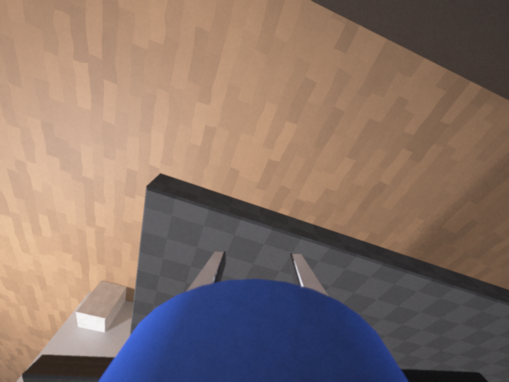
fingertip-to-pixel <361, 279> lateral offset - 11cm to the right
TCP move to pixel <215, 193> (L/R, U/D, F/B) - 4cm to the left; 2cm up; 8cm forward
lateral correction for pixel <202, 206> - left
Aim at pixel <361, 279> image vertical direction - down
